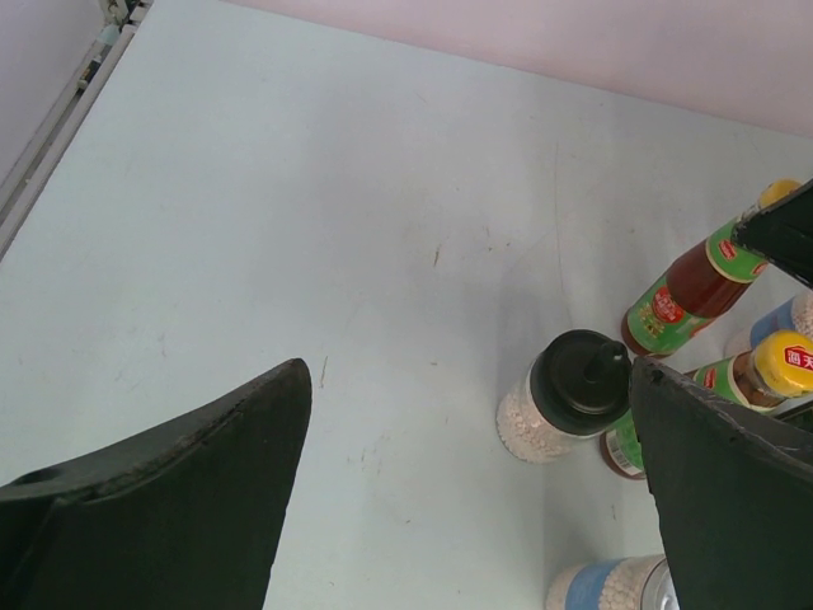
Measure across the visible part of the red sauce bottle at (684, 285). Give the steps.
True size ≈ 4.9 cm
Edges: (670, 267), (711, 320)
Size in pixels = sqrt((711 - 670)^2 + (320 - 267)^2) = 67 px
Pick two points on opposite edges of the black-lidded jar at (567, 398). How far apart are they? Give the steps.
True size ≈ 5.7 cm
Edges: (533, 364), (601, 431)
Size in pixels = sqrt((601 - 533)^2 + (431 - 364)^2) = 95 px
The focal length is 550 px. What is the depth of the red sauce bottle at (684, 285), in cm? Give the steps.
Distance from the camera = focal length * true size / size in pixels = 550 * 4.9 / 67 = 40.2 cm
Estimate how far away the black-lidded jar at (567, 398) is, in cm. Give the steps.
Distance from the camera = focal length * true size / size in pixels = 550 * 5.7 / 95 = 33.0 cm
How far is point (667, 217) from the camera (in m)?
0.555
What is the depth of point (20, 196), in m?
0.443
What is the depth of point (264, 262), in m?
0.440
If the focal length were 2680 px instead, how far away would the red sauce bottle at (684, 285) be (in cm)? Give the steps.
Distance from the camera = focal length * true size / size in pixels = 2680 * 4.9 / 67 = 196.0 cm
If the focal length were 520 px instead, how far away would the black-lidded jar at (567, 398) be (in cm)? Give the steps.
Distance from the camera = focal length * true size / size in pixels = 520 * 5.7 / 95 = 31.2 cm
